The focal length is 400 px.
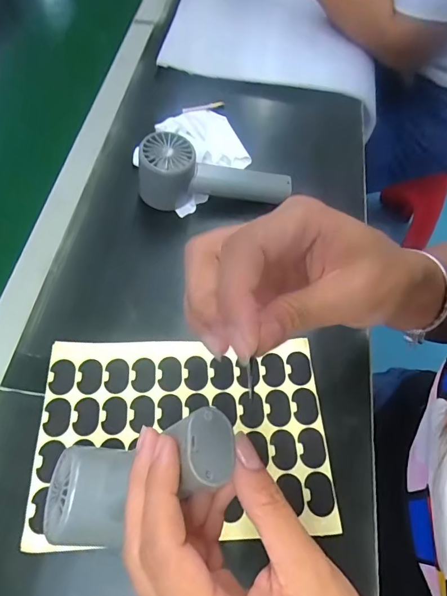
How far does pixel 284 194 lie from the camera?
1.381ft

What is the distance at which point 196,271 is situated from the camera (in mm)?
170

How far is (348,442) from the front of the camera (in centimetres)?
32.1

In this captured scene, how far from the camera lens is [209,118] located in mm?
494

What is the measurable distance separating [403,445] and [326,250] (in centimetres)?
30.4

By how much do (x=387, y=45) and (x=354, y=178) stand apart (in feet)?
0.626

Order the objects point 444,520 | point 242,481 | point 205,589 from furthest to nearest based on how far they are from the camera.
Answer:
point 444,520
point 242,481
point 205,589

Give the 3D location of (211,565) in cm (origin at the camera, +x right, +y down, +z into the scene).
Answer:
(-0.5, 12.4, 18.7)

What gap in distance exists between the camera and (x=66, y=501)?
23.7 cm

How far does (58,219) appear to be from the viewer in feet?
1.389

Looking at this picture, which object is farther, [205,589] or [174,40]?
[174,40]

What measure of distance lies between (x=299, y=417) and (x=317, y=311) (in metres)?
0.183

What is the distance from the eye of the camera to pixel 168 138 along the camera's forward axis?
399 mm

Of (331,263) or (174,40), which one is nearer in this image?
(331,263)

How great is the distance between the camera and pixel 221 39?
0.687 meters

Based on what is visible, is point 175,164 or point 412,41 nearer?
point 175,164

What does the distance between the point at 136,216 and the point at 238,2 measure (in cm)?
40.3

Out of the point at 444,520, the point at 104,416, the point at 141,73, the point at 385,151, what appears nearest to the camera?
the point at 444,520

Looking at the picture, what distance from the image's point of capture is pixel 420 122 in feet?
2.191

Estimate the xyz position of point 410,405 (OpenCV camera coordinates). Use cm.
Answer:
(18.3, 10.5, 39.6)

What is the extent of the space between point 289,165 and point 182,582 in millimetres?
522

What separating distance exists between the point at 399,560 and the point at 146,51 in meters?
0.645

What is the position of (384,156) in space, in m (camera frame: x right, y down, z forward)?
(0.294, -0.258, 0.736)
